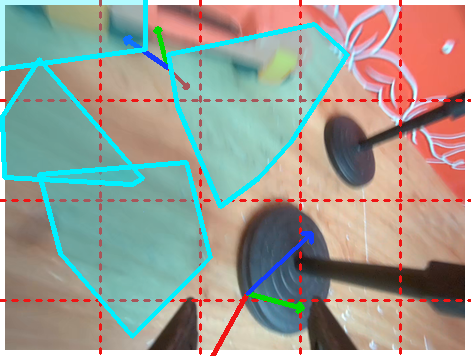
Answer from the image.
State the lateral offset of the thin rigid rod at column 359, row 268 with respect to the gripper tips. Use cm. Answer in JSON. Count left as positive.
{"left_cm": -8.1}

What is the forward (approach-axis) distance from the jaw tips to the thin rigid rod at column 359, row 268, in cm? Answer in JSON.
{"answer_cm": 5.8}

